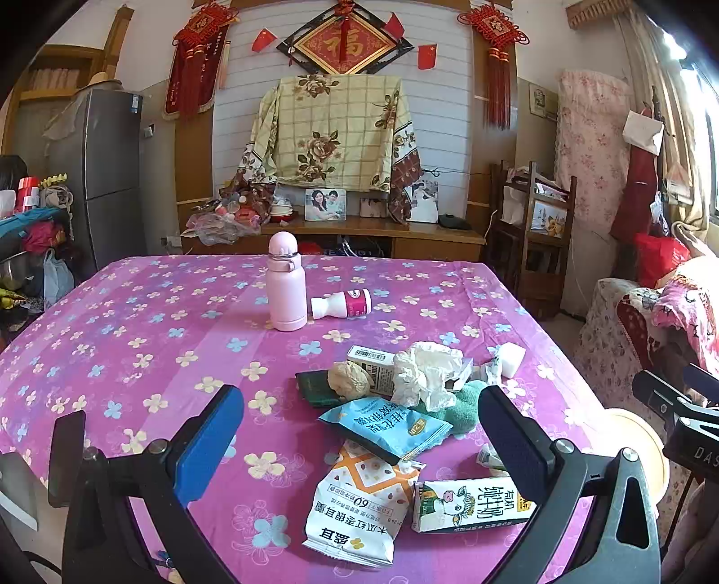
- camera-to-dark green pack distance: 12.8 in.
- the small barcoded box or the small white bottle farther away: The small white bottle.
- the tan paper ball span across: 2.0 in.
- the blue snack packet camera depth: 10.1 in.
